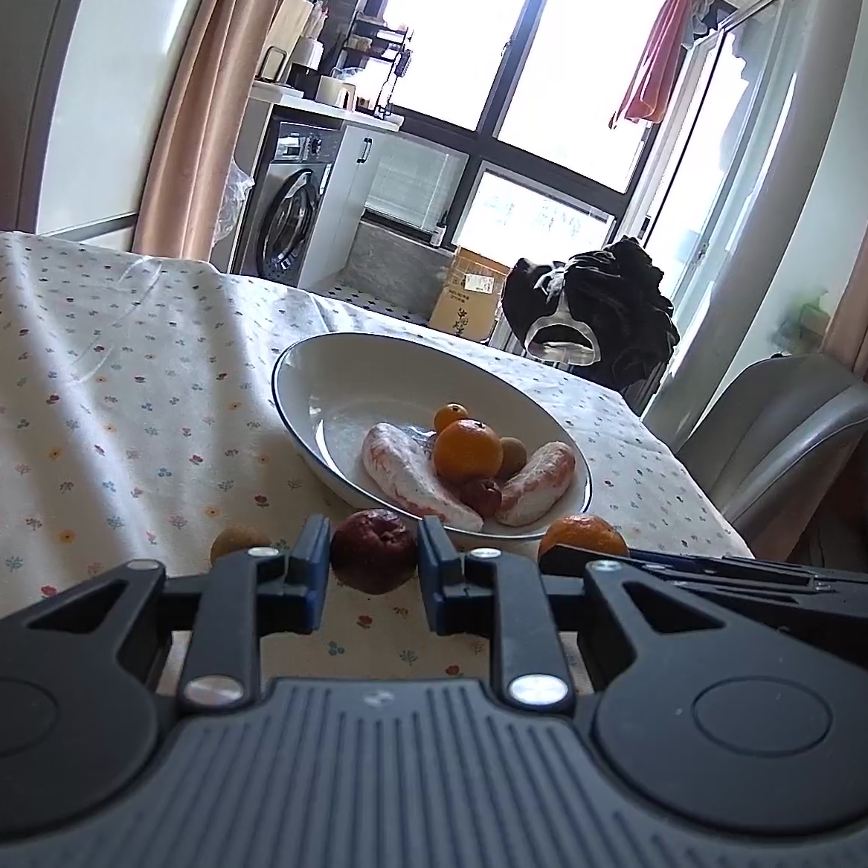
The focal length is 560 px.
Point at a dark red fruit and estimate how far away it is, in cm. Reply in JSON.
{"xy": [373, 550], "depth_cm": 13.1}
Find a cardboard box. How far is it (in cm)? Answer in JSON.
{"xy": [472, 296], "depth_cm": 250.5}
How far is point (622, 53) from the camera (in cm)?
215.5
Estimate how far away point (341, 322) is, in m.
0.51
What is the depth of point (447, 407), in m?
0.37
